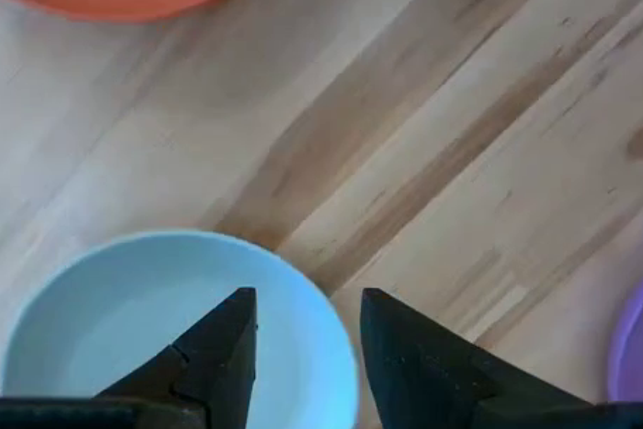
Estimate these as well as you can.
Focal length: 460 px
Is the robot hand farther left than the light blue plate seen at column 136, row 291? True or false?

false

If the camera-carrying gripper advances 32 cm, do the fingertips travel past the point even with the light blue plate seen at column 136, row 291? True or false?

true

